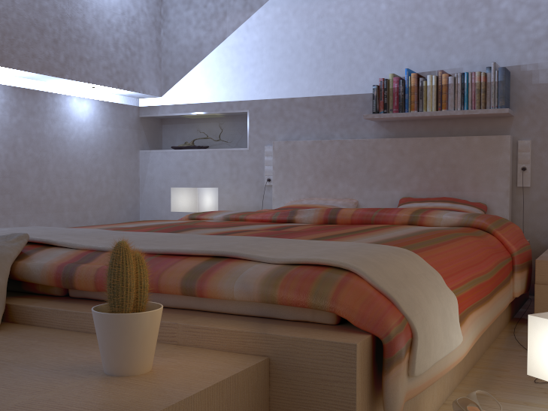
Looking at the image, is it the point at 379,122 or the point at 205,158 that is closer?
the point at 379,122

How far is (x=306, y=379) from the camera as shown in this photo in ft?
4.76

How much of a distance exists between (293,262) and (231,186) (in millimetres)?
3411

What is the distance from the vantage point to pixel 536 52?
4.02 meters

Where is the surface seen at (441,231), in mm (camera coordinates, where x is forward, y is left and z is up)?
(2813, -714, -109)

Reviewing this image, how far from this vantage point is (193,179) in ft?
17.2

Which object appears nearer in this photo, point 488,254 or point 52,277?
point 52,277

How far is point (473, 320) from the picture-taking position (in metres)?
2.19

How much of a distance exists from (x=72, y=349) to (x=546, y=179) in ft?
10.8

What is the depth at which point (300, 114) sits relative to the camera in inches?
188

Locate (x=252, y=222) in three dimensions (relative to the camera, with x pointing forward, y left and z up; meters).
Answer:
(3.57, 0.12, -0.09)

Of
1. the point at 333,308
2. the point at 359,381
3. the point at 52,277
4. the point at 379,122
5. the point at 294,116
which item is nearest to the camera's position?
the point at 359,381

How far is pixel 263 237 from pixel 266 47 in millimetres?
2756

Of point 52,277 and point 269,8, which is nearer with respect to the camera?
point 52,277

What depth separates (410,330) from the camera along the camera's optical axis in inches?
60.7

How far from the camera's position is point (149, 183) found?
17.8ft

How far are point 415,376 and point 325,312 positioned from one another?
26cm

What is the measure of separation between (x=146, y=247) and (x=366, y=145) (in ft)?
9.00

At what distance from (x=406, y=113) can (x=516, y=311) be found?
1411 millimetres

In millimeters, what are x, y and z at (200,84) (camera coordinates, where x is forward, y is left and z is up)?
(5183, 568, 936)

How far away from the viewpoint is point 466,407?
1.77 m

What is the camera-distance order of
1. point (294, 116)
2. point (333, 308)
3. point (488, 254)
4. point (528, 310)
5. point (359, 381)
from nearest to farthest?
point (359, 381) < point (333, 308) < point (488, 254) < point (528, 310) < point (294, 116)

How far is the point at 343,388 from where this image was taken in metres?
1.41
